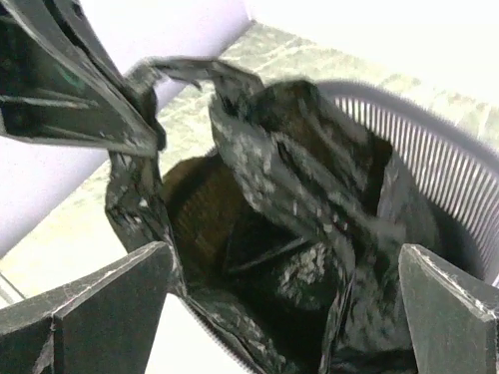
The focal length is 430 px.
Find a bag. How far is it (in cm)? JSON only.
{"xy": [297, 208], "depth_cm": 21.5}
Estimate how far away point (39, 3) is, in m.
0.202
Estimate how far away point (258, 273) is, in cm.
33.7
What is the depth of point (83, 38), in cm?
22.0
